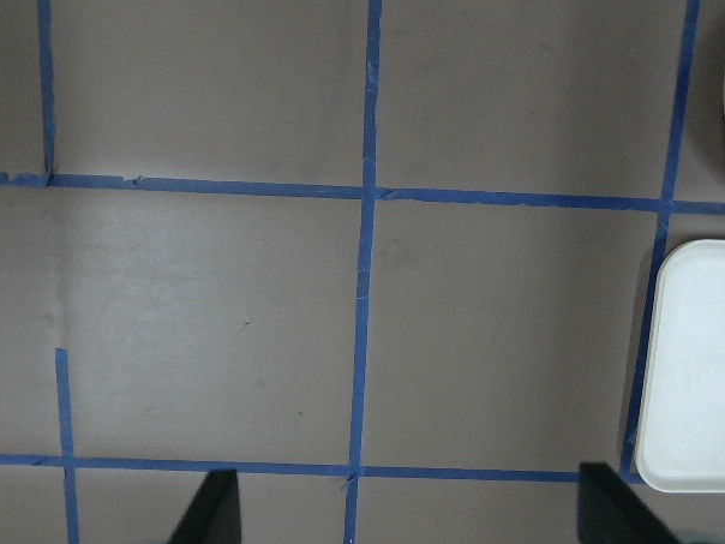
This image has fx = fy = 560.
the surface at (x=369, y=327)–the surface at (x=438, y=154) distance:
15.0 cm
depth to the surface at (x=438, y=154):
43.8 cm
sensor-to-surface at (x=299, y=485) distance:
48.8 cm
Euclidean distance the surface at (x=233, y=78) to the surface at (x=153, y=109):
6.6 cm
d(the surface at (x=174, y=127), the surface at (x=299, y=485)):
31.6 cm
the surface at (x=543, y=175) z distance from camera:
44.2 cm
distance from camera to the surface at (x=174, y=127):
43.0 cm
